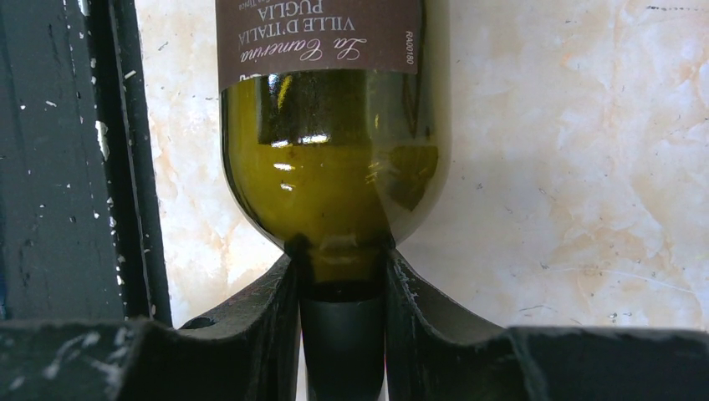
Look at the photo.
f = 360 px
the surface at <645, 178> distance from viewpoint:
16.6 cm
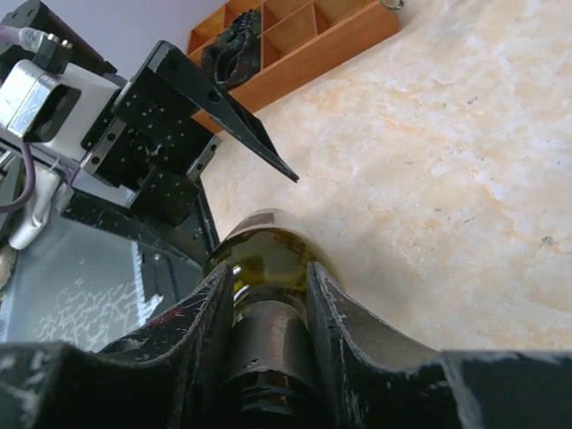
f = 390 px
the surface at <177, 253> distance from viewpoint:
28.2 cm
